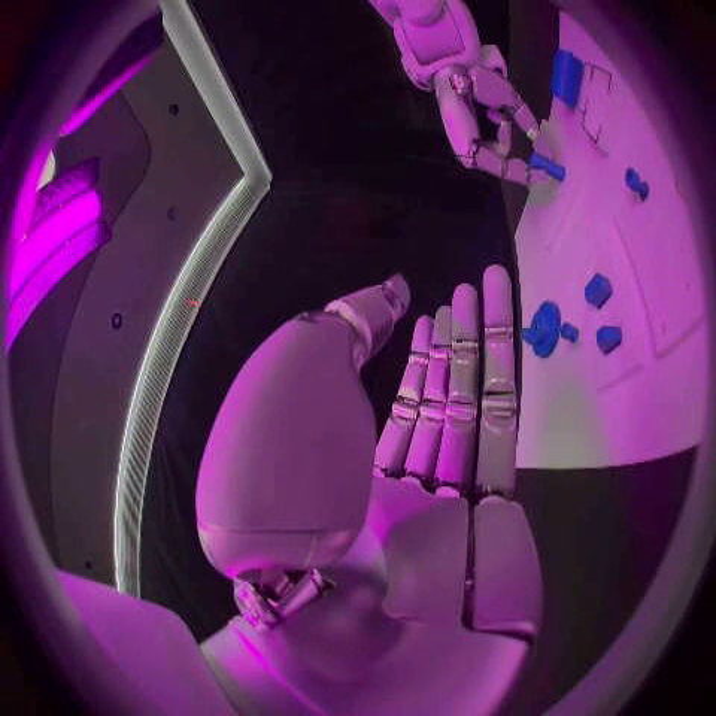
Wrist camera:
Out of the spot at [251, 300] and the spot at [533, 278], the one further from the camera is the spot at [251, 300].
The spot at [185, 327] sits 0.836 meters from the camera.
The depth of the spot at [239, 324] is 0.762 meters.
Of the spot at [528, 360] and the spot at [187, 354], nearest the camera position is the spot at [528, 360].
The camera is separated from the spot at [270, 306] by 0.730 meters.
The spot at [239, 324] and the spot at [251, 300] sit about 0.095 meters from each other.
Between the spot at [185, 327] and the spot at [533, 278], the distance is 1.331 meters.
